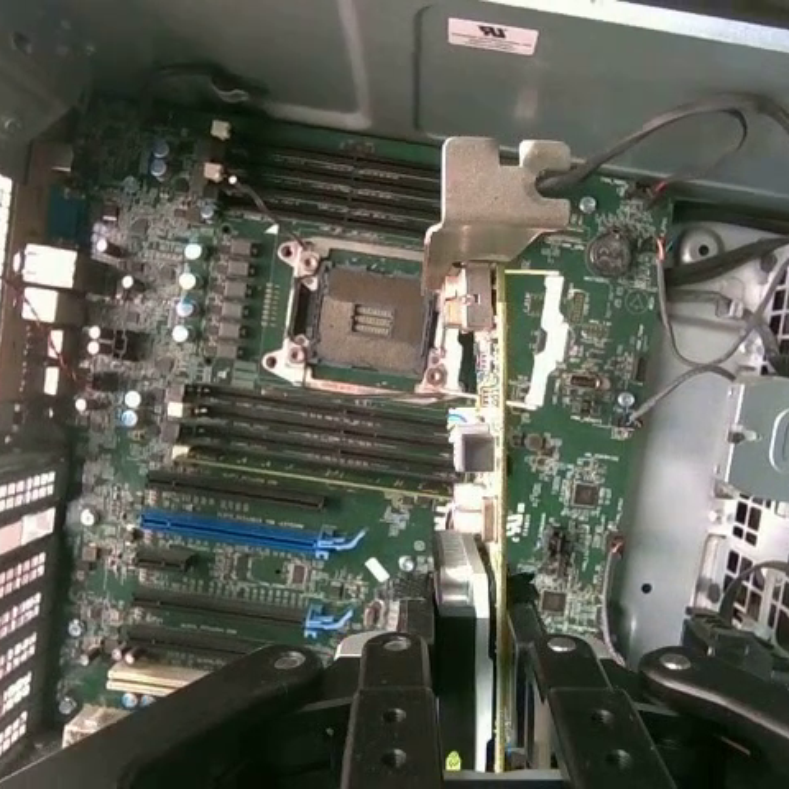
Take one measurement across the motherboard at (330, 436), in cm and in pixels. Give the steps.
Actual span ≈ 28.1 cm
Opposite edges: (72, 405), (630, 474)
Span in pixels = sqrt((630 - 72)^2 + (474 - 405)^2) = 562 px
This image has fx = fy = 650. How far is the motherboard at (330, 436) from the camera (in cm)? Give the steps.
Distance = focal length * actual span / span in pixels = 650 * 28.1 / 562 = 32.5 cm
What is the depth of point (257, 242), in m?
0.323
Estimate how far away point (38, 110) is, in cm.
26.0
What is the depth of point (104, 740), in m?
0.080
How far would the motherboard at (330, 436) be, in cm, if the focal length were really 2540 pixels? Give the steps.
Distance = focal length * actual span / span in pixels = 2540 * 28.1 / 562 = 127.0 cm
